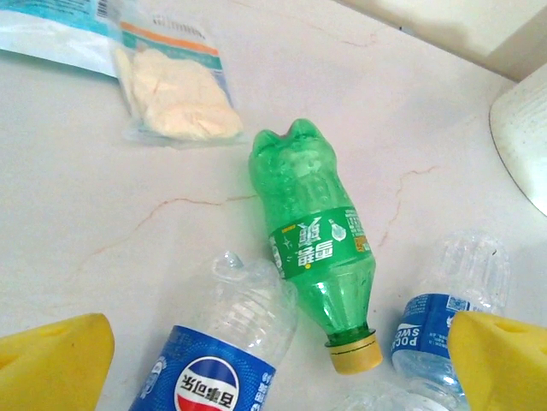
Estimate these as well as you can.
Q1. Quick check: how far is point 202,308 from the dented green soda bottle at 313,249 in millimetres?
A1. about 70 millimetres

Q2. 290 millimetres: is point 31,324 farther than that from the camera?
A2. nope

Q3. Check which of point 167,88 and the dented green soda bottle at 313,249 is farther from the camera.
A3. point 167,88

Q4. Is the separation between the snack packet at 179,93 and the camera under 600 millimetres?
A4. yep

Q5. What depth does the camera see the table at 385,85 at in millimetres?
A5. about 388 millimetres

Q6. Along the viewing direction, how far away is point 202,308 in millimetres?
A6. about 158 millimetres

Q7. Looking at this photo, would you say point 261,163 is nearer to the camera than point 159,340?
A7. nope

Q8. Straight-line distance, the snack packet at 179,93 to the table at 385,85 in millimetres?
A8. about 252 millimetres

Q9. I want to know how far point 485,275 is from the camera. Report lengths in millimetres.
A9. about 245 millimetres

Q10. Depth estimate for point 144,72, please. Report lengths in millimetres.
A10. about 236 millimetres

